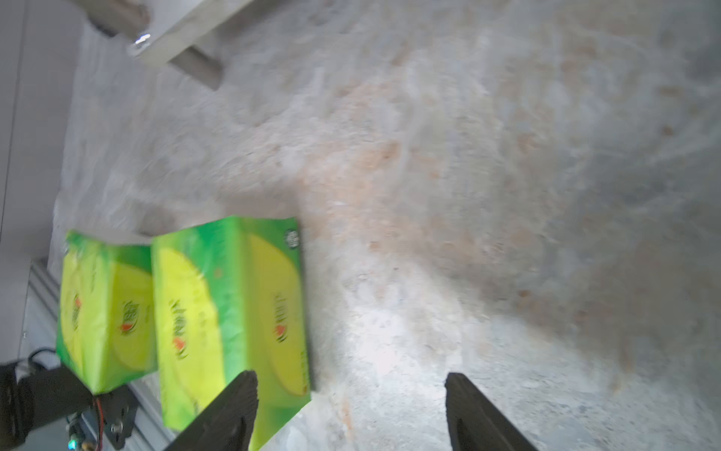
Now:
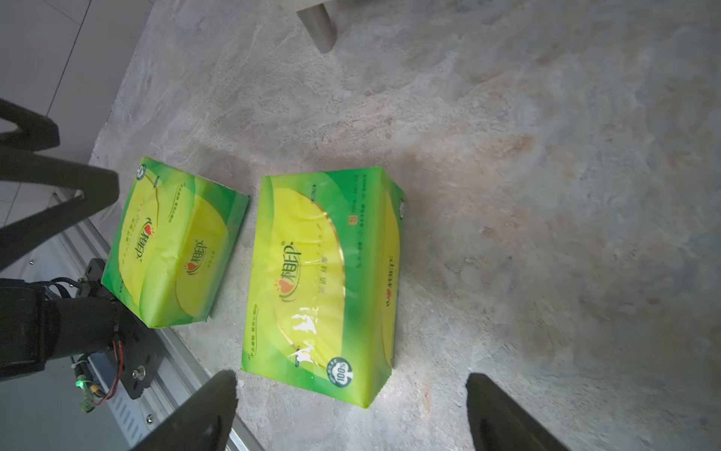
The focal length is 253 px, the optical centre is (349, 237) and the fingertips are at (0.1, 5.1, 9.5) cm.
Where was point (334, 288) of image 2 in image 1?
[213, 340]
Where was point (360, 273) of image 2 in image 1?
[231, 323]
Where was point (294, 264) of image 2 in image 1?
[181, 321]
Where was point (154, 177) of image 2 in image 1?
[76, 250]
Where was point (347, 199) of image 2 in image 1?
[211, 253]
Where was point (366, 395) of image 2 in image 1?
[259, 435]
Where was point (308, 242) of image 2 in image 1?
[189, 298]
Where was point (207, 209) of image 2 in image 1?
[126, 271]
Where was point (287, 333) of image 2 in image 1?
[185, 389]
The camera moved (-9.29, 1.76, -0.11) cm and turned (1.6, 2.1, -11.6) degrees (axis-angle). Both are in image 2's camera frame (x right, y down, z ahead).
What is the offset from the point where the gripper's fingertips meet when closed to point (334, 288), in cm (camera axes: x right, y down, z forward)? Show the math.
Match in image 1: (213, 340)
Lens distortion: small
Without the rotation = (213, 340) rotated by (-1.6, -2.1, 11.6) degrees = (180, 319)
Shift in x = 180 - 334 = -154 px
Pixels from centre = 180 - 349 = -169 px
Depth = (focal length * move right - pixels from centre * move ahead) / shift = (253 * (-9.29) - (-169) * (-0.11)) / (-154) = (-2350.37 - 18.59) / (-154) = -2368.96 / (-154) = 15.4 cm
Right of the camera ~ -0.9 cm
Down from the camera ~ 2.9 cm
Offset = (right, down, depth) - fingertips = (-0.9, 2.9, 15.4) - (0.1, 5.1, 9.5) = (-1.0, -2.2, 5.9) cm
Between the fingers? no
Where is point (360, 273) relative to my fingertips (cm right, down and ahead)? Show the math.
Match in image 1: (231, 323)
Lens distortion: small
Without the rotation = (231, 323) rotated by (-1.6, -2.1, 11.6) degrees = (202, 305)
Shift in x = 202 - 360 = -158 px
Pixels from centre = 202 - 349 = -147 px
Depth = (focal length * move right - pixels from centre * move ahead) / shift = (253 * (-9.29) - (-147) * (-0.11)) / (-158) = (-2350.37 - 16.17) / (-158) = -2366.54 / (-158) = 15.0 cm
Right of the camera = (x - centre x) * depth / focal length = (360 - 349) * 15.0 / 253 = 0.7 cm
Down from the camera = (y - centre y) * depth / focal length = (273 - 237) * 15.0 / 253 = 2.1 cm
Offset = (right, down, depth) - fingertips = (0.7, 2.1, 15.0) - (0.1, 5.1, 9.5) = (0.6, -3.0, 5.5) cm
Between the fingers? no
